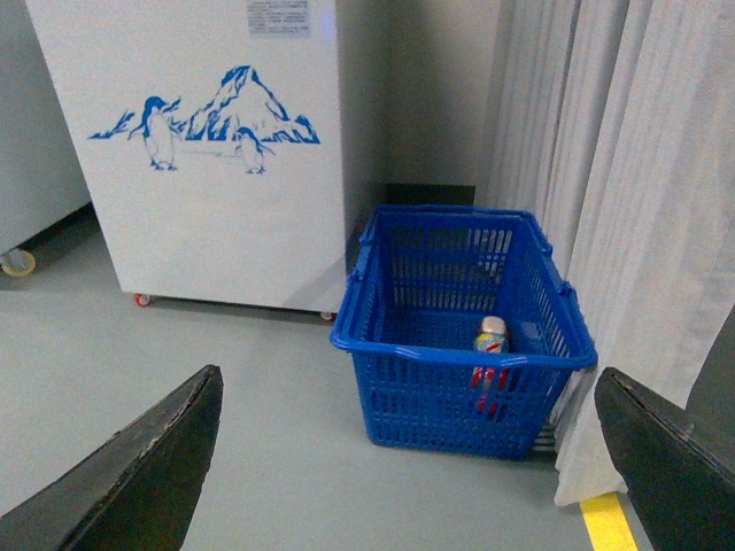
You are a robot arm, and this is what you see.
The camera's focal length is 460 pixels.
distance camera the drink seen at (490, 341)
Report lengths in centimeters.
Roughly 81.2 centimeters.
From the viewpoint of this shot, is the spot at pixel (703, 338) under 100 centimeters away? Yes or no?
Yes.
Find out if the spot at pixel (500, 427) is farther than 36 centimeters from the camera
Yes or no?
Yes.
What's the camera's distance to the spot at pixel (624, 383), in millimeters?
Maybe 90 millimeters.
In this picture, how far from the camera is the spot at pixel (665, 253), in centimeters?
I'd say 43.2 centimeters.
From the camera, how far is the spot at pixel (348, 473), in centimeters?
Maybe 69.1 centimeters.
